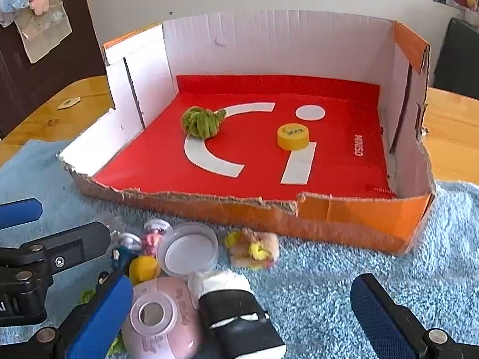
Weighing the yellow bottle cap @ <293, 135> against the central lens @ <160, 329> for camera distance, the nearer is the central lens.
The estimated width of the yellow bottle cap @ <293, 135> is 3 cm.
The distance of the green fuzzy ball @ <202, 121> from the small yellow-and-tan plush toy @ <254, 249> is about 15 cm.
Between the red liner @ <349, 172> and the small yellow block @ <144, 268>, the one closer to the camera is the small yellow block.
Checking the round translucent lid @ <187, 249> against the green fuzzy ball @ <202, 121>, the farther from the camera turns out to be the green fuzzy ball.
